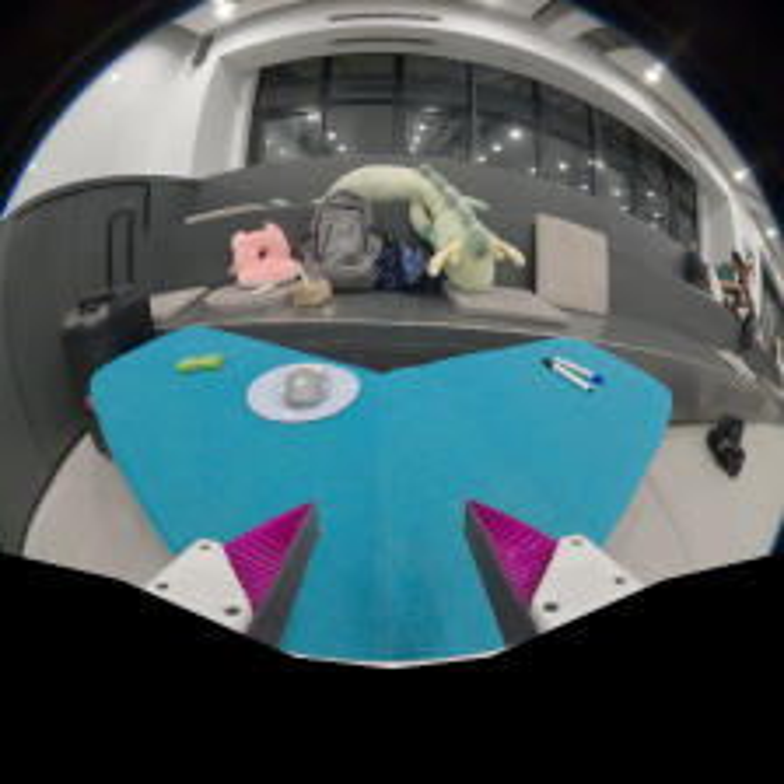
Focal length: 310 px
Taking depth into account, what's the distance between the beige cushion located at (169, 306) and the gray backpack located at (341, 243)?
77.6 centimetres.

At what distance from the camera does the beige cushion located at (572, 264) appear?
123.8 centimetres.

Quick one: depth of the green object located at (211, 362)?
56.3 centimetres.

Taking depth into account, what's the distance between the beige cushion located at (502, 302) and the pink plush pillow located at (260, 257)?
106.3 centimetres.

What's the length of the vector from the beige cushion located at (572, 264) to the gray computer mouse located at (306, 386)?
143.0 centimetres.

